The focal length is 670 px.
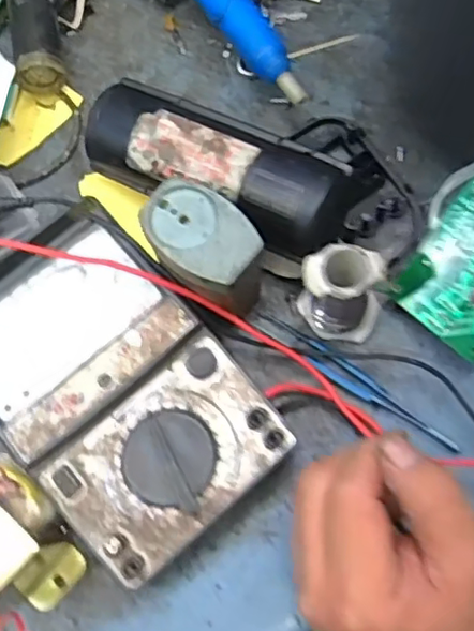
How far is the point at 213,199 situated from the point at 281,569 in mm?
191

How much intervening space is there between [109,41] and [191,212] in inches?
7.54

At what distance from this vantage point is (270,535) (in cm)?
35.2

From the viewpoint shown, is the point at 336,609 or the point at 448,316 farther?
the point at 448,316

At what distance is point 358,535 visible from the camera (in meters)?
0.266

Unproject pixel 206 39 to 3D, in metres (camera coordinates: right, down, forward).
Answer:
(-0.020, -0.185, 0.447)

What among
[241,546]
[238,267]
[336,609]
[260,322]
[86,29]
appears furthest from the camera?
[86,29]

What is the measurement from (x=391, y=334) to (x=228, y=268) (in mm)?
115

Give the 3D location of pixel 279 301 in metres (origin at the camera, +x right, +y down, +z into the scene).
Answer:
(0.025, -0.008, 0.390)

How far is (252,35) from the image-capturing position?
39.9cm

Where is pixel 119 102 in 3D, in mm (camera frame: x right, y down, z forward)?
(-65, -119, 376)

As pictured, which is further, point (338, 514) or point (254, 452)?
point (254, 452)

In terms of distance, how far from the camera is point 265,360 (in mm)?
383

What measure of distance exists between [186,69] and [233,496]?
0.909 ft

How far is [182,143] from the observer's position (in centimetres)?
35.7

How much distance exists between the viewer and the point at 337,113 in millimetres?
424

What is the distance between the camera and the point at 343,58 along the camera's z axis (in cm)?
43.6

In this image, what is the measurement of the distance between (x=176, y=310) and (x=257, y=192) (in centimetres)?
7.4

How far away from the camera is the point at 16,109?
43.6 centimetres

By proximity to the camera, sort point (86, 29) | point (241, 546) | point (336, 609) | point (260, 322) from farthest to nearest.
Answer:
point (86, 29), point (260, 322), point (241, 546), point (336, 609)

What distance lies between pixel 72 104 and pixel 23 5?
6.3 cm

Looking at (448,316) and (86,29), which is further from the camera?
(86,29)

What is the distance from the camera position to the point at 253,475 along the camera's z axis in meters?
0.326
